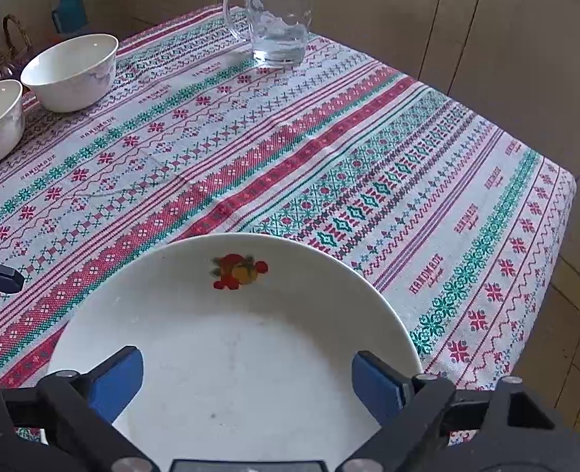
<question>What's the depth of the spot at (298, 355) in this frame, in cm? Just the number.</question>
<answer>21.0</answer>
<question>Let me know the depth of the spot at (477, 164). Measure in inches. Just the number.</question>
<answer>13.2</answer>
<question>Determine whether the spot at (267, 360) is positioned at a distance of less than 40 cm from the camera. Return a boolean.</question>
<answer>true</answer>
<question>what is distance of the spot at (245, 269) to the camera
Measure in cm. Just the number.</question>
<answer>21.2</answer>
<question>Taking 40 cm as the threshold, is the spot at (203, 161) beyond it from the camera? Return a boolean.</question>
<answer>false</answer>
